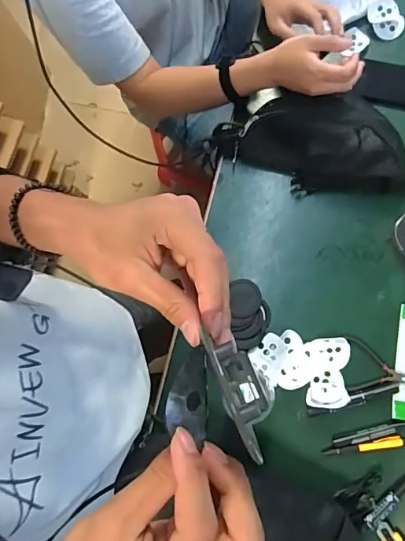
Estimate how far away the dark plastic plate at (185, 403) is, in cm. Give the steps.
Opposite edges: (197, 347), (197, 445)
Actual size ≈ 5.5 cm
Size in pixels = 445 - 347 = 98 px
Focal length ≈ 440 px
Distance = focal length * actual size / size in pixels = 440 * 5.5 / 98 = 24.7 cm
